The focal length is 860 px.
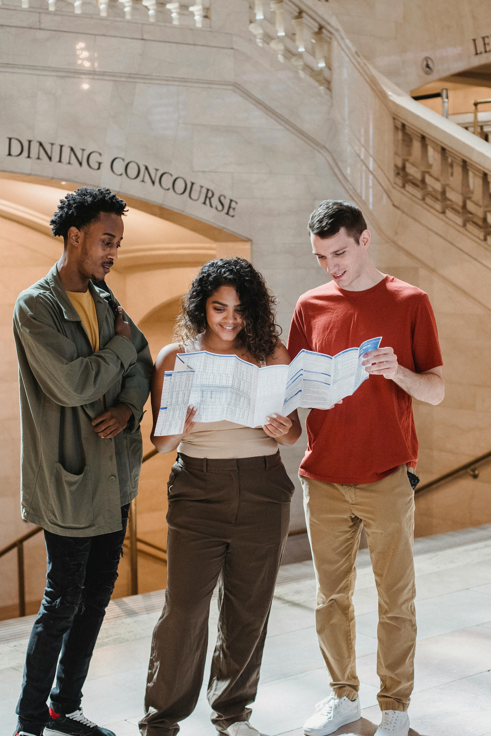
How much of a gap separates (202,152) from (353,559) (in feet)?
15.1

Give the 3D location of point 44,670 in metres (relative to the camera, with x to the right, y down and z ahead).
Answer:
(-0.68, 1.02, 2.90)

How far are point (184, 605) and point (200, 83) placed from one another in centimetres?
507

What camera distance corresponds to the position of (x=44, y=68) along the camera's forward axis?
6.29m

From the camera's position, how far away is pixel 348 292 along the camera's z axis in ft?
10.4

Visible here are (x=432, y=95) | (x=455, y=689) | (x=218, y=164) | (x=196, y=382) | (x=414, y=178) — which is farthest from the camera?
(x=432, y=95)

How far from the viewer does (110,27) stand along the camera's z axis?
6514 mm

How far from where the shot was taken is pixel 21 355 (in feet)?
9.57

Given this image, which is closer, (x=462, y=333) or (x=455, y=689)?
(x=455, y=689)

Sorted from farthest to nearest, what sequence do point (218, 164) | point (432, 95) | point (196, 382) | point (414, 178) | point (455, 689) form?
point (432, 95), point (414, 178), point (218, 164), point (455, 689), point (196, 382)

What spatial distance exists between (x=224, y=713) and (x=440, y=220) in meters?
6.25

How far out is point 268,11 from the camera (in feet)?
24.8

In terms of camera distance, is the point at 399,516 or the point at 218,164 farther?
the point at 218,164

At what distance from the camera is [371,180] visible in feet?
26.9

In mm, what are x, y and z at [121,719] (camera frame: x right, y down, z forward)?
(-483, 1377, 3358)

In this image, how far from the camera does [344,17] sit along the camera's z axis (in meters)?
12.0

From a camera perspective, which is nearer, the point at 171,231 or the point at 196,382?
the point at 196,382

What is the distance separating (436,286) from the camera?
8378mm

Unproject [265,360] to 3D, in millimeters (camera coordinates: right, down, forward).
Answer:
(72, -27, 3033)

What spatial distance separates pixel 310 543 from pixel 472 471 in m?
4.75

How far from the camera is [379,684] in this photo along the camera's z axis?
3637 millimetres

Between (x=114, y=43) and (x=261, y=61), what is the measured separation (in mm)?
1319

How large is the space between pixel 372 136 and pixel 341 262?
5.62m
